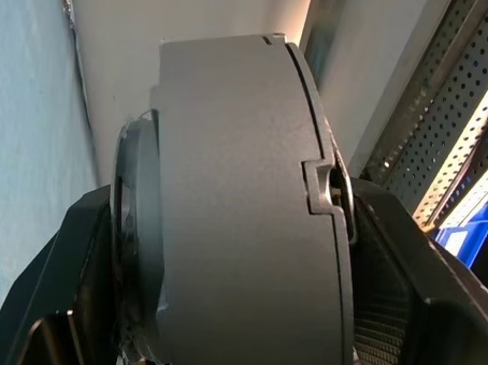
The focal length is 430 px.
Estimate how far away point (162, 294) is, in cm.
6.8
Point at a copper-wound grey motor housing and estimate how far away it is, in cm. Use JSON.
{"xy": [232, 269], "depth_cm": 6.6}
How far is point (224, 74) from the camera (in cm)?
8.4
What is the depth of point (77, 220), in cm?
7.9
